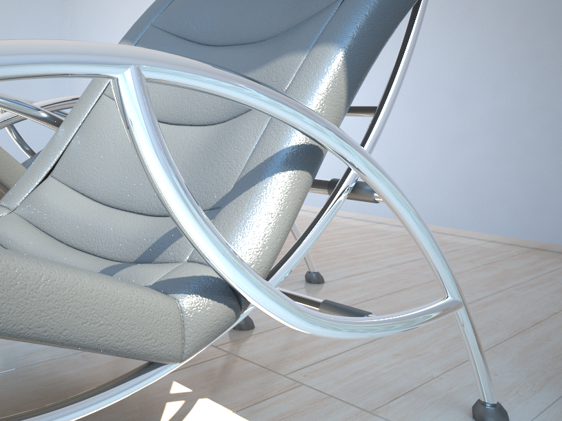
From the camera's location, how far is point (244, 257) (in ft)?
2.51

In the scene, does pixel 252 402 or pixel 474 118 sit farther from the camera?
pixel 474 118

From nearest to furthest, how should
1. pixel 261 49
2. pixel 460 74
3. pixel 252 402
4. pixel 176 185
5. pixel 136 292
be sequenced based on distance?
pixel 176 185
pixel 136 292
pixel 261 49
pixel 252 402
pixel 460 74

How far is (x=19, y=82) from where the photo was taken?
20.5 feet

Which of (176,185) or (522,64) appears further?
(522,64)

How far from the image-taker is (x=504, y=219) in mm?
3465

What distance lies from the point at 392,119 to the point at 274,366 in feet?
8.67

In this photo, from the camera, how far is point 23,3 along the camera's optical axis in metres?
6.16

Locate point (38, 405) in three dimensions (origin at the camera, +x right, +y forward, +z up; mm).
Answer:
(-508, 1274, -408)

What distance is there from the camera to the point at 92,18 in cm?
622

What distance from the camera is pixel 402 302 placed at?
86.0 inches

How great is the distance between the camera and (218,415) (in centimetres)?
128

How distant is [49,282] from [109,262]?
34 cm

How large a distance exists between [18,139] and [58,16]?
4827 mm

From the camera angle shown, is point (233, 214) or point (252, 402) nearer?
point (233, 214)

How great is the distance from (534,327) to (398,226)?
1963mm

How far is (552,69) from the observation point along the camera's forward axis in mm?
3229

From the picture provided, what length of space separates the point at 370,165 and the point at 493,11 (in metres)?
2.95

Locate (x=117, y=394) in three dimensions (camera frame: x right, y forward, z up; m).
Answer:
(-0.18, 0.67, -0.20)

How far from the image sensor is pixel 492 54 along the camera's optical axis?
3.44 metres

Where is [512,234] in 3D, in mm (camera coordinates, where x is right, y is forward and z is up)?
(1277, 3442, -132)

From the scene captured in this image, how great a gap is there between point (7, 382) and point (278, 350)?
0.68 m

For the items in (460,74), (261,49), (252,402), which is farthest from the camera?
(460,74)
